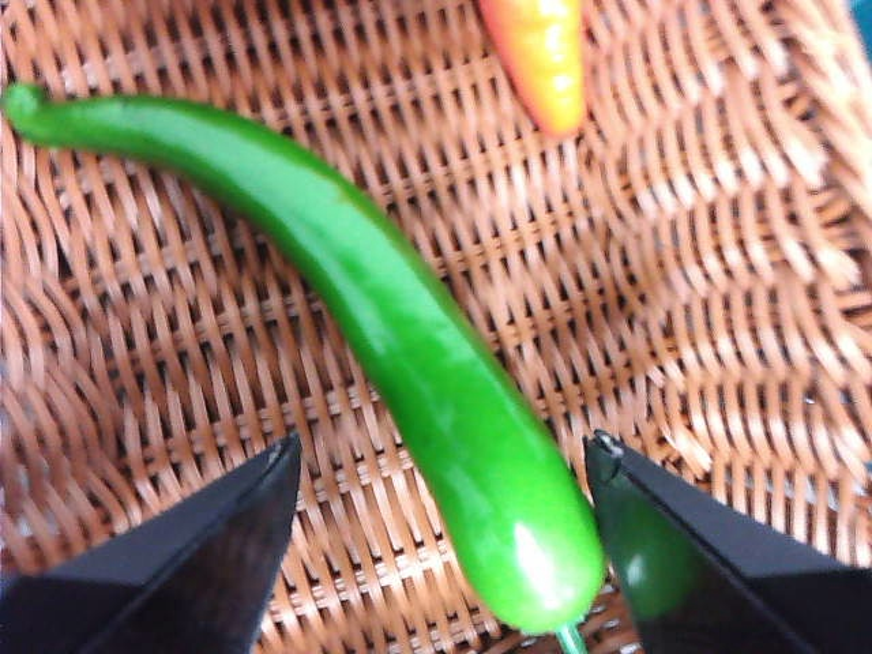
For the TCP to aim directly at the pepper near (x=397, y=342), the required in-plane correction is 0 in to the left and 1 in up.
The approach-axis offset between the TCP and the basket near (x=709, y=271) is 1 in.
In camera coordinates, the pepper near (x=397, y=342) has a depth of 5 in.
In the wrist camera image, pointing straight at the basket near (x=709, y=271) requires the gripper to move up.
